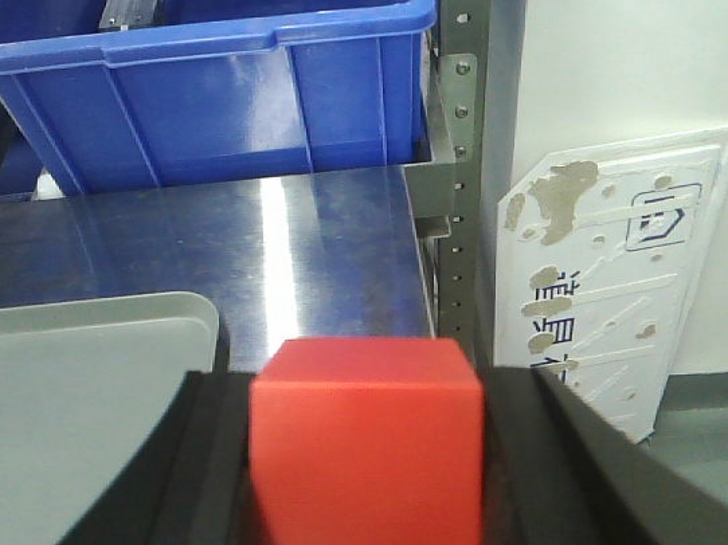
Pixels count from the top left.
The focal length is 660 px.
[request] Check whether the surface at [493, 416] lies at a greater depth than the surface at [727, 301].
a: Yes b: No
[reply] b
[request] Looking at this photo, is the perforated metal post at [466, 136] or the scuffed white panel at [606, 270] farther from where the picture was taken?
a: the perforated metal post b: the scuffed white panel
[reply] b
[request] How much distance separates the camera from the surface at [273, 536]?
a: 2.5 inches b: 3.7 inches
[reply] b
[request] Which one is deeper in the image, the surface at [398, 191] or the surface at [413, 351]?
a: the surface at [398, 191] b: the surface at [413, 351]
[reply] a
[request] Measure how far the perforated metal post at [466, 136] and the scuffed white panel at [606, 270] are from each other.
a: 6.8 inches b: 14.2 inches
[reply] b
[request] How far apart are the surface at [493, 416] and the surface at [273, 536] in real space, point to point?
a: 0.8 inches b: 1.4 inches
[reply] b
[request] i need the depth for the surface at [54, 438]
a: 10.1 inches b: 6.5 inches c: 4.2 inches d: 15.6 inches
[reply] d
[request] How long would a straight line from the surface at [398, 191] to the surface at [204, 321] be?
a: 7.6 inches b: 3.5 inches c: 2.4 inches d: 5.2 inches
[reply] a
